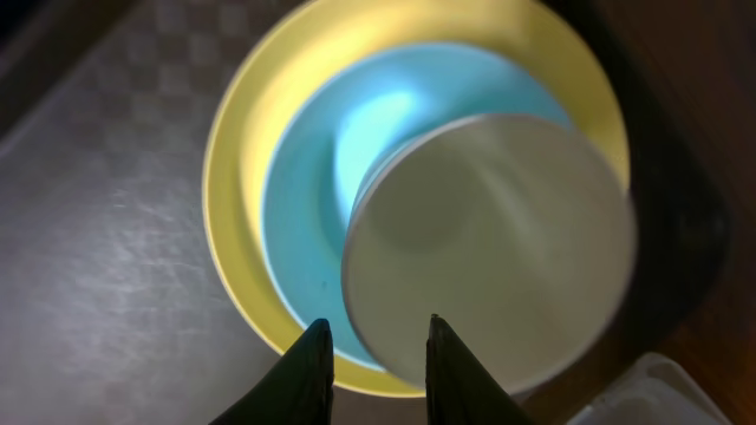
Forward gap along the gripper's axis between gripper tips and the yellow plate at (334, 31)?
Still 11 cm.
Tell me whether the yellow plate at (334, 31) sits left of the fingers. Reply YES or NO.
YES.
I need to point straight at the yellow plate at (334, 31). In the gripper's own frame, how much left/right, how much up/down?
The gripper should go 2 cm to the left and 7 cm up.
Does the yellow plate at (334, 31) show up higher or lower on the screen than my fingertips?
In the picture, the yellow plate at (334, 31) appears higher than the fingertips.
